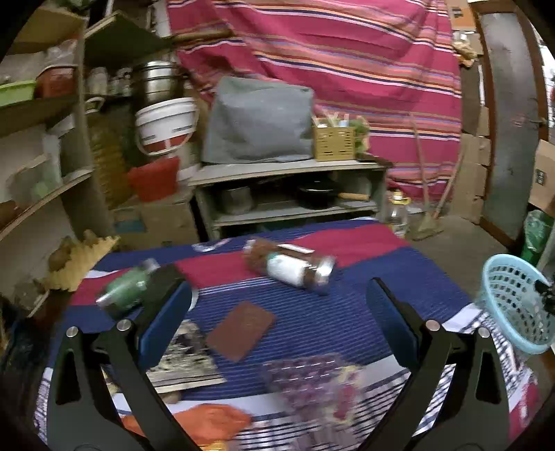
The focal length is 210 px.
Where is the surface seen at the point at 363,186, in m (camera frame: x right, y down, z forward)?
(0.358, -0.144, 0.838)

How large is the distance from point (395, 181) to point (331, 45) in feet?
2.999

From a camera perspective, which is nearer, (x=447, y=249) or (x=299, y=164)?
(x=299, y=164)

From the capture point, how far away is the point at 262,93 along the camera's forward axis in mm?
707

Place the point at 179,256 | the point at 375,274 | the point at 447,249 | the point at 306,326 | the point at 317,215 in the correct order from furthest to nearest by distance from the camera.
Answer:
the point at 447,249 → the point at 317,215 → the point at 179,256 → the point at 375,274 → the point at 306,326

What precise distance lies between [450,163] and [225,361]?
176.7 cm

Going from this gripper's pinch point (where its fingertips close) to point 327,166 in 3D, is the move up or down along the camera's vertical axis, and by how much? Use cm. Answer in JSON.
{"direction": "up", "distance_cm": 22.7}

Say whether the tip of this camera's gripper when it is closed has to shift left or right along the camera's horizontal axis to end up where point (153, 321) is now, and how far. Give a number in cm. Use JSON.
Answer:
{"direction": "left", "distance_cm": 4.8}

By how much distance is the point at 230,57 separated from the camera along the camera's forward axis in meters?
0.799

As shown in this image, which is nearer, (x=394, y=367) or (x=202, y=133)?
(x=394, y=367)

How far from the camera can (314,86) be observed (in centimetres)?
92.9

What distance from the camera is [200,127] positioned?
3.010 feet

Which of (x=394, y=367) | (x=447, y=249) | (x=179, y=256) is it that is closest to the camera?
(x=394, y=367)

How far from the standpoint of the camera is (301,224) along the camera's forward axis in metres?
0.904

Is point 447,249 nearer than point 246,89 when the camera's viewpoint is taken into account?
No

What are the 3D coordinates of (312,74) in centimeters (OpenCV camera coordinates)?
(17.4, -74.6, 89.4)

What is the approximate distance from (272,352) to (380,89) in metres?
1.307

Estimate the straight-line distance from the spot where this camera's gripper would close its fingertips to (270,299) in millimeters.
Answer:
190

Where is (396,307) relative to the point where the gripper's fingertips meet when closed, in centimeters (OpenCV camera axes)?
(5.1, 0.2, -5.5)

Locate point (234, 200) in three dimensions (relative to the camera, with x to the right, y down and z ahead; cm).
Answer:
(-17.8, -8.7, 86.7)

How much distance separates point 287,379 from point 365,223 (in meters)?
0.357

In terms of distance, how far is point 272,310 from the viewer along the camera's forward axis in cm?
28.4

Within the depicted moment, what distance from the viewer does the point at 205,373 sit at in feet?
0.594

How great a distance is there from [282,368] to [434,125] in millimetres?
1602

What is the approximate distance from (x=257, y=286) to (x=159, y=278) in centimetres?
15.5

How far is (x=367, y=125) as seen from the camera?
0.919 m

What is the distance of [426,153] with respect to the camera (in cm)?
114.9
